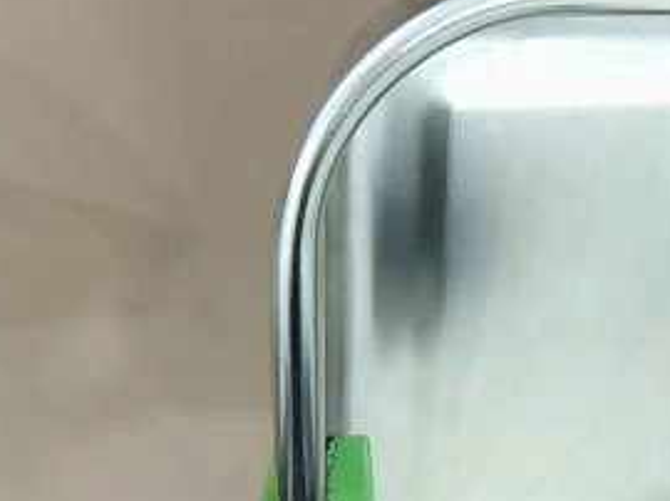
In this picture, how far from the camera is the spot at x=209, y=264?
359 mm
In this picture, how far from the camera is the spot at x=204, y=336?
368 mm
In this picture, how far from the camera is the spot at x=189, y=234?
353 mm
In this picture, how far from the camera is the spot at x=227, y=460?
389 mm
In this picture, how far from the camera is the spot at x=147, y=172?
343 mm
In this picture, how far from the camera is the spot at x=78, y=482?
382 mm
